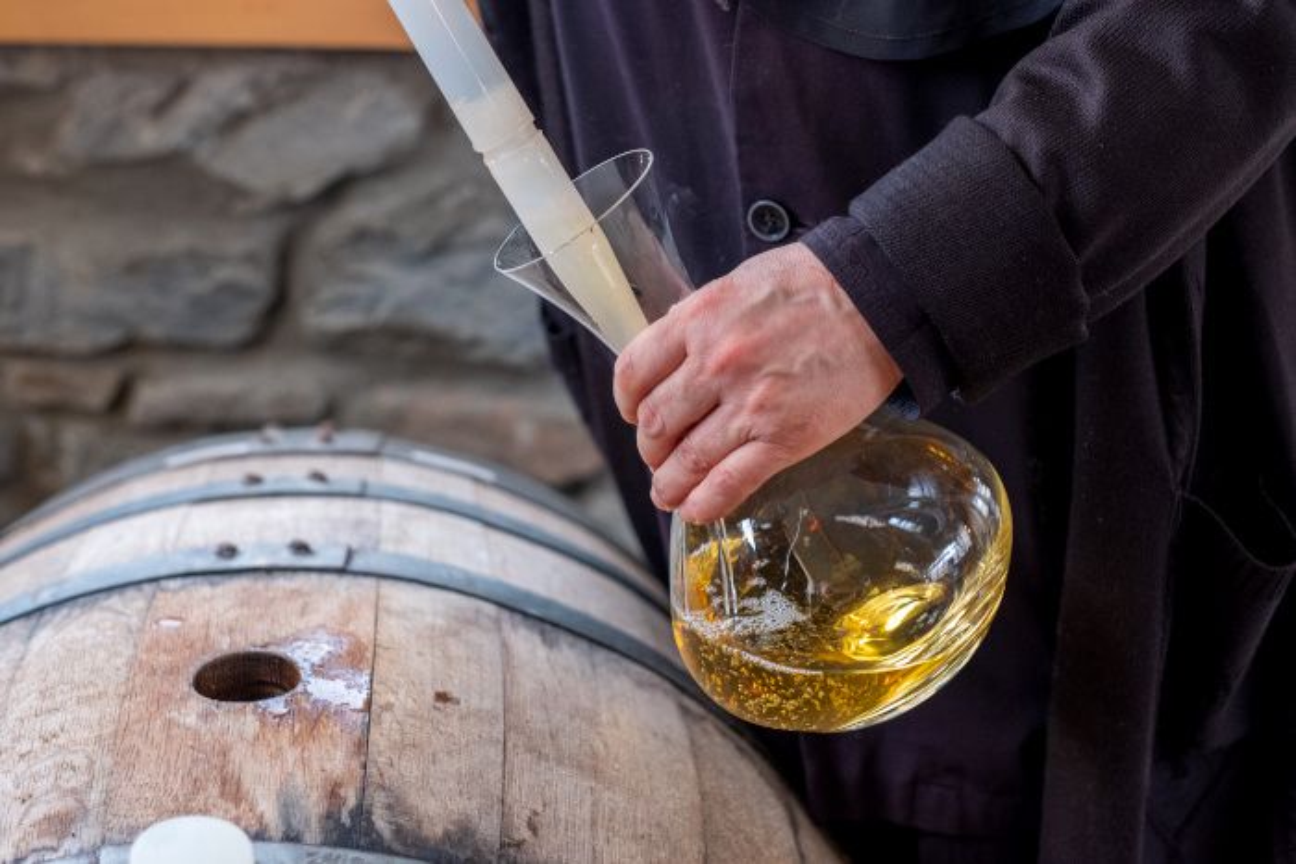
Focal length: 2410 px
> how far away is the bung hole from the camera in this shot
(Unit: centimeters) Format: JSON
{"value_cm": 117.2}
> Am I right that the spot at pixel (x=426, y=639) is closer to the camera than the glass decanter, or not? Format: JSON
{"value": false}
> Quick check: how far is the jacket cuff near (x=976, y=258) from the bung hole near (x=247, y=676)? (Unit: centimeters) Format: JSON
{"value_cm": 41.8}
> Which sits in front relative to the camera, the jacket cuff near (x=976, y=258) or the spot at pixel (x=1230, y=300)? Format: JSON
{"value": "jacket cuff near (x=976, y=258)"}
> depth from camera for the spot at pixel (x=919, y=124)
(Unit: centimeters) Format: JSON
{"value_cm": 112.7}
